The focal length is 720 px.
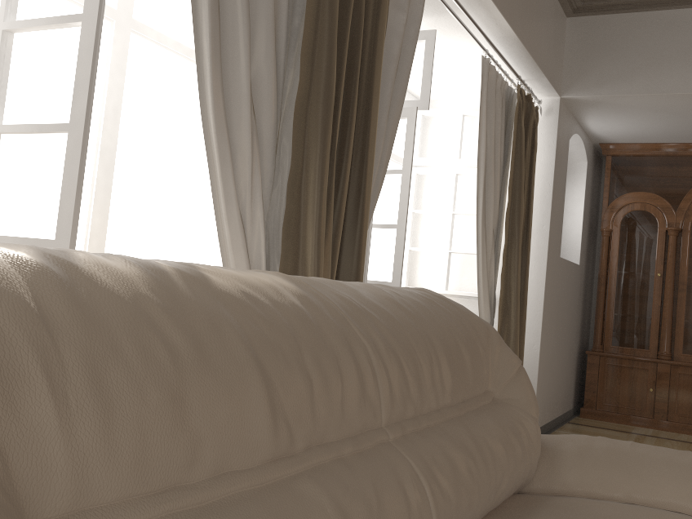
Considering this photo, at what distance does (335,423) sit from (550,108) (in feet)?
14.1

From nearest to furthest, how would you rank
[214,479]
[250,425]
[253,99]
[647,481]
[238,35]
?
[214,479] < [250,425] < [647,481] < [238,35] < [253,99]

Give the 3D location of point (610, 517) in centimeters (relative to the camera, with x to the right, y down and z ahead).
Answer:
(53, 51, 143)

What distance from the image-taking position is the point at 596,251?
656cm

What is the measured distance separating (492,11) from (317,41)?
1.63 meters

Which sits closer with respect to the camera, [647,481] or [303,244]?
[647,481]

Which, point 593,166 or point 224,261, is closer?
point 224,261

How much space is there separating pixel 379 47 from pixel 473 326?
124 cm

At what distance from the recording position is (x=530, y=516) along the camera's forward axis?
1.43 metres

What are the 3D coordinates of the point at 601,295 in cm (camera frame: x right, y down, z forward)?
(213, 30, 595)

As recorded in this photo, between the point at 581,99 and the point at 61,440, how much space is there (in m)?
4.75

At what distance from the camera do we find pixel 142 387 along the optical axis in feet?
2.30

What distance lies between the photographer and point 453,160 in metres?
5.07

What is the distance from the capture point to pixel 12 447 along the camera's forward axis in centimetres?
57

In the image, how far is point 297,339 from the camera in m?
0.99

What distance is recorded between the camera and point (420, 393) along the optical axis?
128 cm

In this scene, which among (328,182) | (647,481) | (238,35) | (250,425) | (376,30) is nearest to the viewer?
(250,425)

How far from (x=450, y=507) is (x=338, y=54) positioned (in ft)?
5.22

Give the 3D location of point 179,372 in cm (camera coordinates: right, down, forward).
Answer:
(-17, 12, 76)

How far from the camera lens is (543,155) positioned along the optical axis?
4852mm

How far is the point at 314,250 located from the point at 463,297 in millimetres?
2960

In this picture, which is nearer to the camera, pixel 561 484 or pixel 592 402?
pixel 561 484

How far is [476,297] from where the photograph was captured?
4.91 meters
